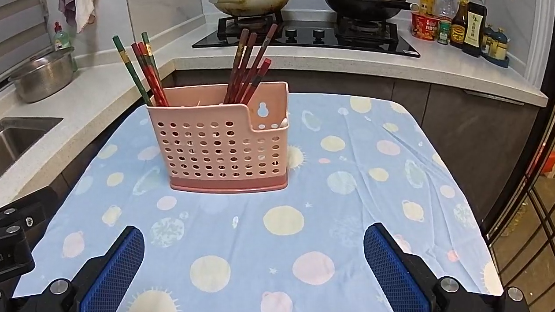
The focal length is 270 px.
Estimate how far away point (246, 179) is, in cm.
39.4
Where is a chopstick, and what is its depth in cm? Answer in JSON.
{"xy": [116, 40], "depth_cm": 28.5}
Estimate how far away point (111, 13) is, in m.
0.750
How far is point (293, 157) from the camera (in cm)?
46.4
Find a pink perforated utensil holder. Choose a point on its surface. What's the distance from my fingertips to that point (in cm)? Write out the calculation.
Where the fingertips would meet: pixel (257, 228), depth ~ 12.9 cm
Pink perforated utensil holder: pixel (214, 147), depth ~ 36.0 cm
Ahead = object depth - fingertip depth = 36.0 - 12.9 = 23.1 cm
Right of the fingertips ~ -5.4 cm
Down from the fingertips ~ -4.3 cm
Straight-line distance = sqrt(ahead**2 + right**2 + down**2) = sqrt(23.1**2 + (-5.4)**2 + (-4.3)**2) = 24.1 cm
